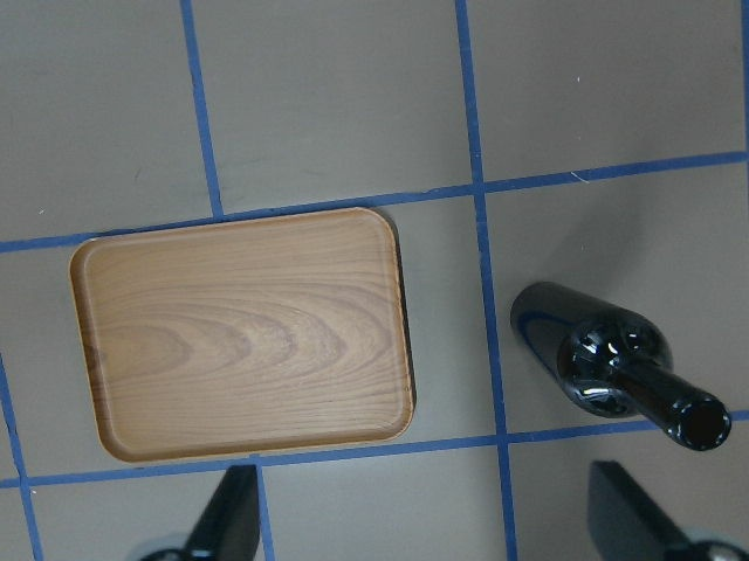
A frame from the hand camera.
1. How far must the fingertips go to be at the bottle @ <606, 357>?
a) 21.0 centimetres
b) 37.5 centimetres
a) 21.0 centimetres
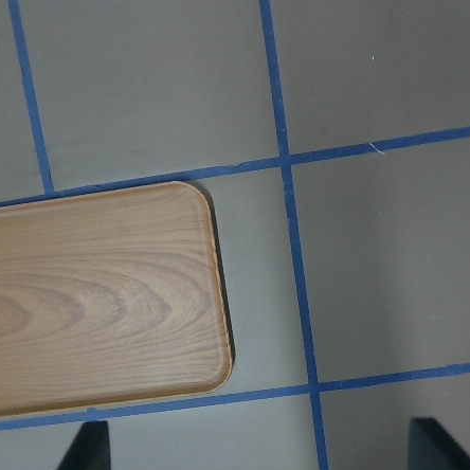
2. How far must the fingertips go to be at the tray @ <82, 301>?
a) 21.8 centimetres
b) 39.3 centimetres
b) 39.3 centimetres
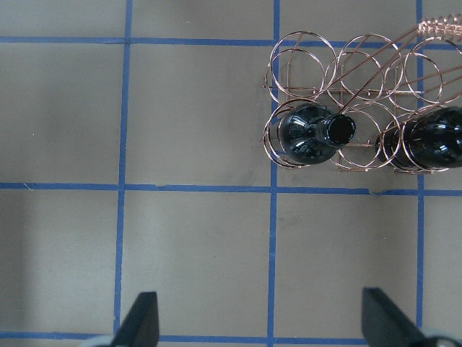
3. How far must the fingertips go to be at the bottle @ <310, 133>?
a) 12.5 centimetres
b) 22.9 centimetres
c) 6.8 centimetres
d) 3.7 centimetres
b) 22.9 centimetres
